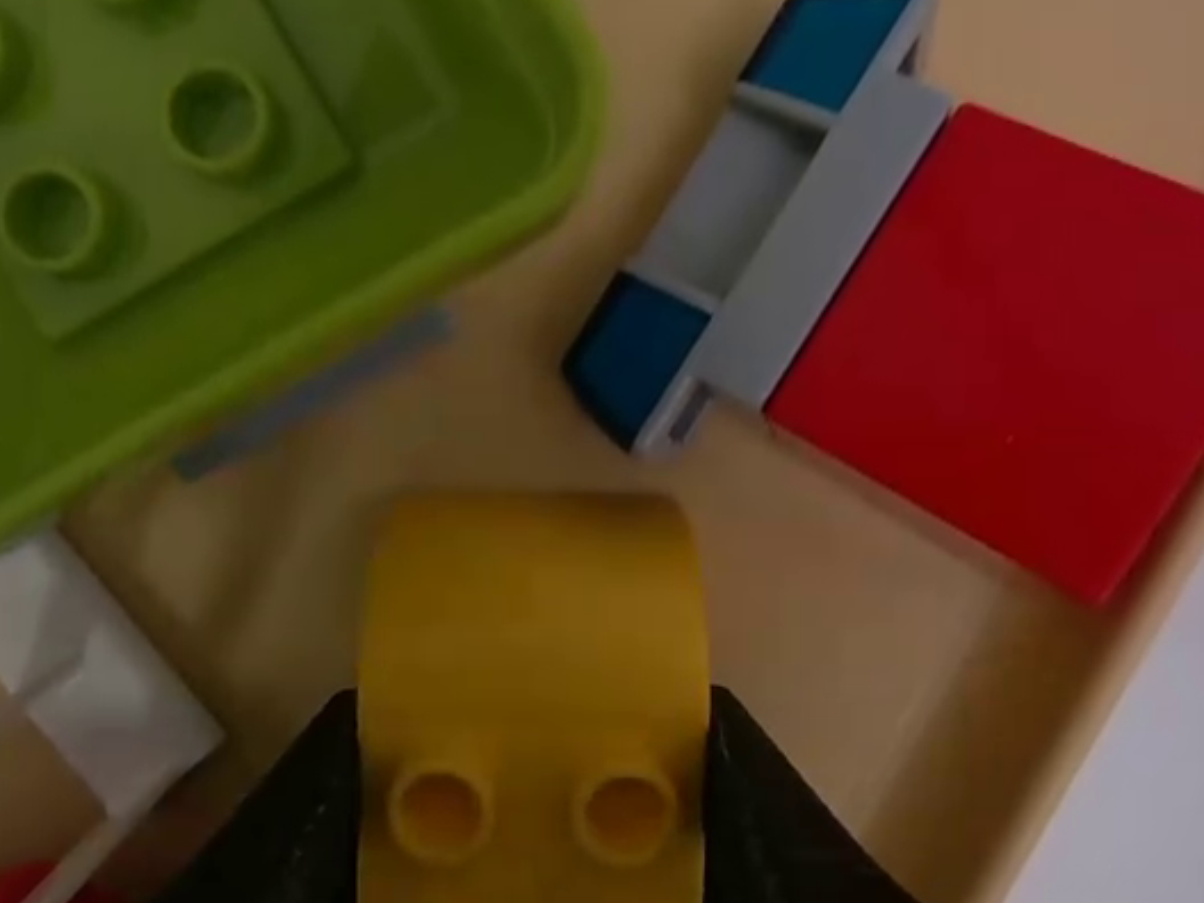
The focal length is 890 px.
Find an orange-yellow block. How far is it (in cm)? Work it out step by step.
Location: (534, 669)
Opposite edges: (361, 726), (705, 726)
Size in the image = 705 − 361 = 344 px
Actual size ≈ 3.1 cm
Depth = focal length × actual size / size in the image = 890 × 3.1 / 344 = 8.0 cm
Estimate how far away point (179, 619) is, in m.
0.10
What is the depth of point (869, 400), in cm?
7.6
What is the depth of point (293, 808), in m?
0.07
